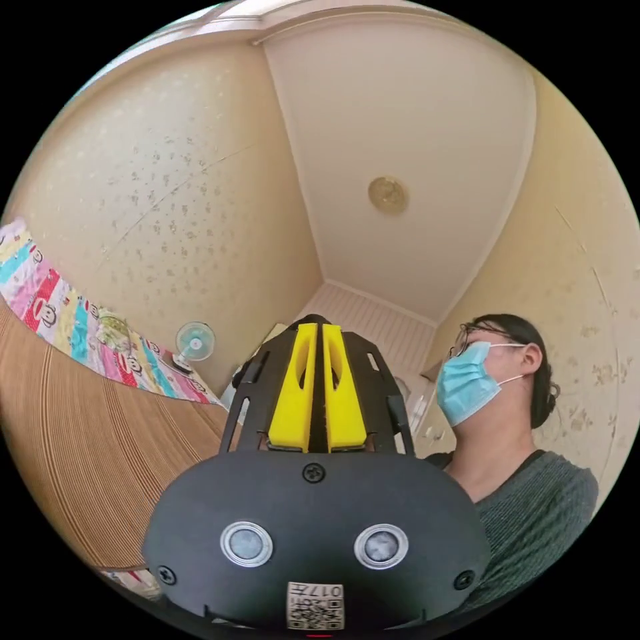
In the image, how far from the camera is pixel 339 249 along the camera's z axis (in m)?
2.844

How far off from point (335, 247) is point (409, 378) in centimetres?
235.9

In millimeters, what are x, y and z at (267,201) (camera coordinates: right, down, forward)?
(-649, -1460, 1860)

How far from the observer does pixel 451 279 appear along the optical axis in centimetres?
210.9

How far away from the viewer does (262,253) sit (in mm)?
2172

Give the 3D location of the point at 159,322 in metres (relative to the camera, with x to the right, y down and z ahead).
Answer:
(-1.534, -0.039, 1.356)

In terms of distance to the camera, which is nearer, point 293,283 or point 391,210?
point 391,210

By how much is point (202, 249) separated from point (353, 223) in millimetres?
1872

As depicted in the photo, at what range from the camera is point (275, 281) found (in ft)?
8.580

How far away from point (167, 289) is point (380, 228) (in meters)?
2.463

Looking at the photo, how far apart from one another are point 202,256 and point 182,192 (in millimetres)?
648

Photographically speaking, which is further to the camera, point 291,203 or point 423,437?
point 291,203

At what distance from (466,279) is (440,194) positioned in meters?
1.142

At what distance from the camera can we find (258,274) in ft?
7.489

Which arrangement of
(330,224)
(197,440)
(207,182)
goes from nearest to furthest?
(197,440) → (207,182) → (330,224)

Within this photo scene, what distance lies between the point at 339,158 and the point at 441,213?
1.264 meters

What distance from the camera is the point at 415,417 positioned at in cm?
234.2

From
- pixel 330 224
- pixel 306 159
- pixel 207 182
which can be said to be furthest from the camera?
pixel 330 224

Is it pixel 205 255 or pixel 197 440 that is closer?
pixel 197 440

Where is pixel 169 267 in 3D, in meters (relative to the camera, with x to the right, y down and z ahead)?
(-1.358, -0.526, 1.282)

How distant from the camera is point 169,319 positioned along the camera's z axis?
4.761ft

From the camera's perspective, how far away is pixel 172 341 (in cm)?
154.2

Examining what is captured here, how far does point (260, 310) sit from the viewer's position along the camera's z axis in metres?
2.594
